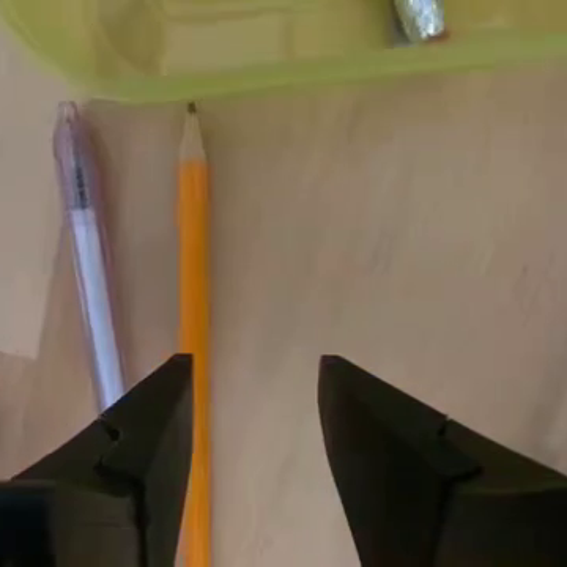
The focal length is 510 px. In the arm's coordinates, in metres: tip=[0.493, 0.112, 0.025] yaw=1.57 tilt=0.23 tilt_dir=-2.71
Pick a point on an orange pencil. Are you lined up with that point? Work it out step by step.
Orange pencil: pixel (192, 270)
Going straight down, the gripper lands at: (264, 344)
Offset right in the image ≈ -0.018 m
Offset up in the image ≈ 0.020 m
Image right, in the arm's axes = (cos(yaw), sin(yaw)) = (cos(1.57), sin(1.57)) = (0.001, 1.000)
Image up, in the arm's axes = (-sin(yaw), cos(yaw)) = (-1.000, 0.001)
Move = offset right × image right + offset up × image up = -0.018 × (0.001, 1.000) + 0.020 × (-1.000, 0.001) = (-0.020, -0.018) m
Target = tip + move = (0.493, 0.112) + (-0.020, -0.018) = (0.473, 0.094) m
Length of the move = √((-0.020)² + (-0.018)²) = 0.027 m
Lined up (within 0.02 m)? 0.027 ≥ 0.02, so no
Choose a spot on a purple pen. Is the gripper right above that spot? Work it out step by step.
Purple pen: pixel (87, 270)
Going straight down, the gripper lands at: (264, 344)
Offset right in the image ≈ -0.045 m
Offset up in the image ≈ 0.019 m
Image right, in the arm's axes = (cos(yaw), sin(yaw)) = (cos(1.57), sin(1.57)) = (0.001, 1.000)
Image up, in the arm's axes = (-sin(yaw), cos(yaw)) = (-1.000, 0.001)
Move = offset right × image right + offset up × image up = -0.045 × (0.001, 1.000) + 0.019 × (-1.000, 0.001) = (-0.019, -0.045) m
Target = tip + move = (0.493, 0.112) + (-0.019, -0.045) = (0.474, 0.067) m
Length of the move = √((-0.019)² + (-0.045)²) = 0.049 m
Lined up (within 0.02 m)? 0.049 ≥ 0.02, so no
